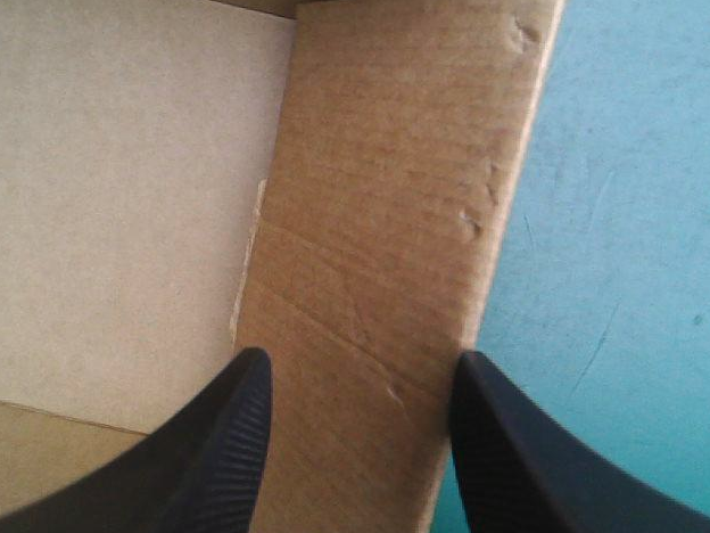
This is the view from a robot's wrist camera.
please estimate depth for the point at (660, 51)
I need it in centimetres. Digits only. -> 21.0
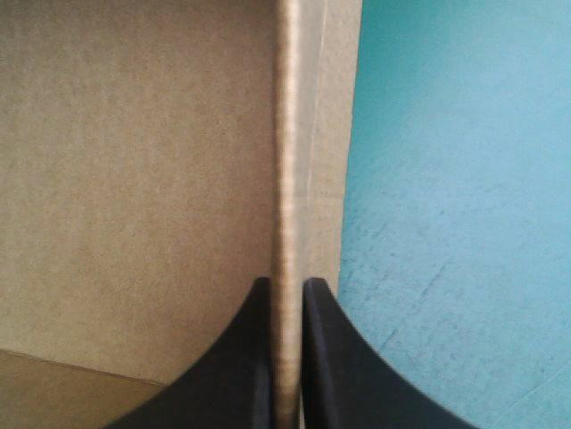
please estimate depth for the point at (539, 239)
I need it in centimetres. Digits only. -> 30.2
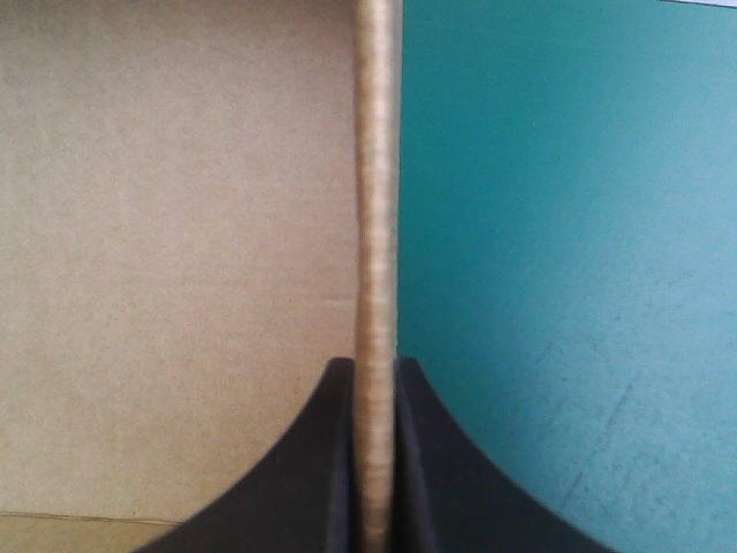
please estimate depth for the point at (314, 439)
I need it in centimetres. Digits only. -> 8.5
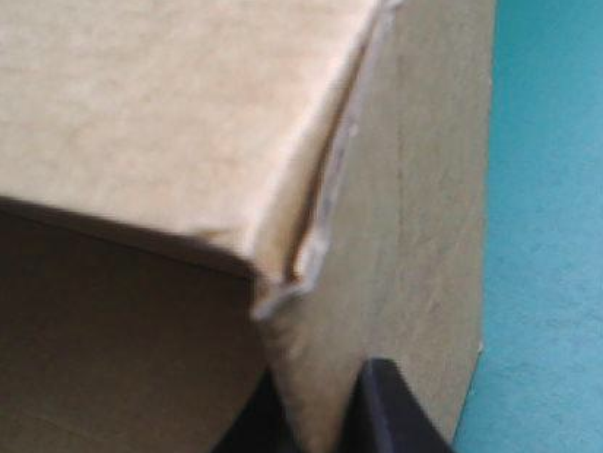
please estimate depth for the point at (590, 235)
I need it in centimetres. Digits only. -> 26.4
